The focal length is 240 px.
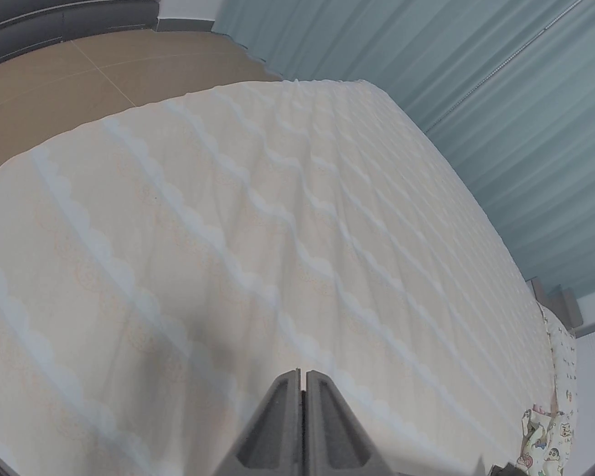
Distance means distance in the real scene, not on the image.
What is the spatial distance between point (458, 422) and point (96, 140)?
1.814ft

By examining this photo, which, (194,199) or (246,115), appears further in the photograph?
(246,115)

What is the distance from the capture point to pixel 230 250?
7.98 inches

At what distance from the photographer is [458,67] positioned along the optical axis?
91.5 cm

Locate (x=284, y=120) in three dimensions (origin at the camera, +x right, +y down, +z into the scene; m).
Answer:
(-0.020, -0.184, 0.350)

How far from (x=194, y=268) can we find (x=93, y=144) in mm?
150

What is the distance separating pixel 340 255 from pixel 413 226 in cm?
21.7

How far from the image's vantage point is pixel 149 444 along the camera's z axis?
101mm

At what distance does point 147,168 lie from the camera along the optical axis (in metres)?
0.190

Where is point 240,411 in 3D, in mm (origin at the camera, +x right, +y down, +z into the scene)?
(-41, 122, 140)

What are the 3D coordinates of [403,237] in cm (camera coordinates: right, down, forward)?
(17.3, -0.3, 36.9)

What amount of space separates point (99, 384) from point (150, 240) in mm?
110

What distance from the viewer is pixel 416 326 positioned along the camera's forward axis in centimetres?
27.9

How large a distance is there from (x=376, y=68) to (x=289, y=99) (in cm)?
113.8

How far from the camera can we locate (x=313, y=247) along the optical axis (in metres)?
0.254

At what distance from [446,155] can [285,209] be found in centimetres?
135.5

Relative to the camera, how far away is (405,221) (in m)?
0.399

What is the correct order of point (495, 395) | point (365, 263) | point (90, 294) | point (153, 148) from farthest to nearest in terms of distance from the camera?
point (495, 395) > point (365, 263) > point (153, 148) > point (90, 294)

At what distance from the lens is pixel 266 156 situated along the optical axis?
11.20 inches

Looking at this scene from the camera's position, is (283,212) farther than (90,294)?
Yes

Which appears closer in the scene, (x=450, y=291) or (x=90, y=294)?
(x=90, y=294)

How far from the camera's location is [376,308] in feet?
0.845

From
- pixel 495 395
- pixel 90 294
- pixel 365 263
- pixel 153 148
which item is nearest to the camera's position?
pixel 90 294
